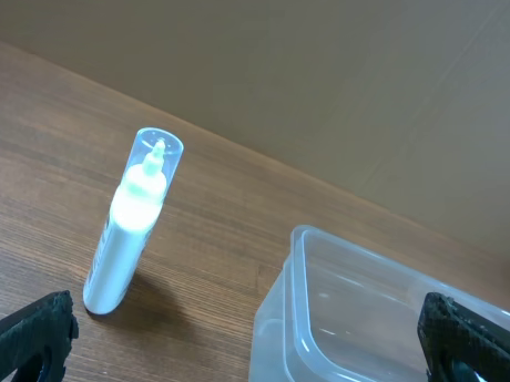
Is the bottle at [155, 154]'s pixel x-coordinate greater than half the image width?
no
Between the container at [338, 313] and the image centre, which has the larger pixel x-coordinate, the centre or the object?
the object
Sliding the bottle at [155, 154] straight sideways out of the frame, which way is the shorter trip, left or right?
left
